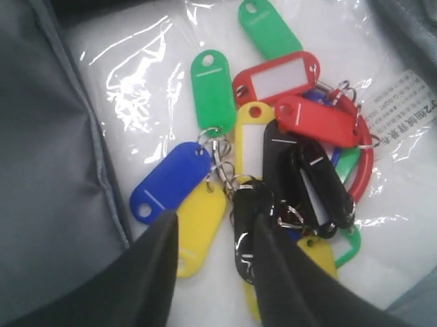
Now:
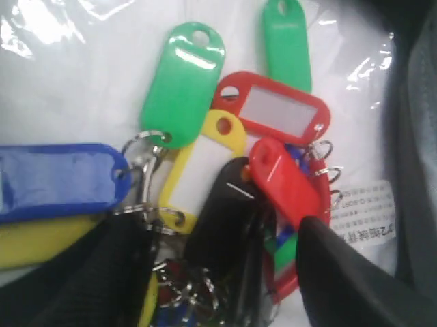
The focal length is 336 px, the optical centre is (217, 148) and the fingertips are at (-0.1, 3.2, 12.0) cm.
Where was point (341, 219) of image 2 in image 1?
[384, 119]
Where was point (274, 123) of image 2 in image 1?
[284, 87]
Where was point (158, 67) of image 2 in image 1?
[193, 93]
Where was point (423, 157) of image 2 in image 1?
[414, 36]
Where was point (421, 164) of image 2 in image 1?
[415, 43]
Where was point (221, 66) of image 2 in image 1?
[228, 69]
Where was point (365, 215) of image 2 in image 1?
[405, 105]
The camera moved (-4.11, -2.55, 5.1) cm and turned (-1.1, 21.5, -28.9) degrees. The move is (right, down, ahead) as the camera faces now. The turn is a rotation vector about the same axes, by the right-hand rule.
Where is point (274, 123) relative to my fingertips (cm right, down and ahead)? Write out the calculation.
Match in image 1: (284, 87)
Lens distortion: small
Without the rotation = (284, 87) rotated by (1.1, -21.5, 28.9) degrees = (184, 90)
Shift in x = 184 - 274 = -90 px
Pixels from centre = 184 - 217 = -33 px
Depth = (focal length · move right - pixels from centre · move ahead) / shift = (336 · (-4.11) - (-33) · 5.1) / (-90) = (-1380.96 - (-168.3)) / (-90) = -1212.66 / (-90) = 13.5 cm
Right of the camera = (x - centre x) · depth / focal length = (274 - 217) · 13.5 / 336 = 2.3 cm
Down from the camera = (y - centre y) · depth / focal length = (123 - 148) · 13.5 / 336 = -1.0 cm
From the fingertips = (right, down, depth) - fingertips = (2.3, -1.0, 13.5) - (-0.1, 3.2, 12.0) = (2.4, -4.2, 1.5) cm
Is that point where the fingertips would close? no
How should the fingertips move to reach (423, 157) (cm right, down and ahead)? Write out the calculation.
Match in image 1: (414, 36)
Lens distortion: small
Without the rotation = (414, 36) rotated by (1.1, -21.5, 28.9) degrees = (300, 111)
Shift in x = 300 - 423 = -123 px
Pixels from centre = 300 - 217 = 83 px
Depth = (focal length · move right - pixels from centre · move ahead) / shift = (336 · (-4.11) - 83 · 5.1) / (-123) = (-1380.96 - 423.3) / (-123) = -1804.26 / (-123) = 14.7 cm
Right of the camera ≈ 8.9 cm
Down from the camera ≈ 0.4 cm
From the fingertips = (right, down, depth) - fingertips = (8.9, 0.4, 14.7) - (-0.1, 3.2, 12.0) = (9.0, -2.8, 2.7) cm
Is that point where the fingertips would close? no
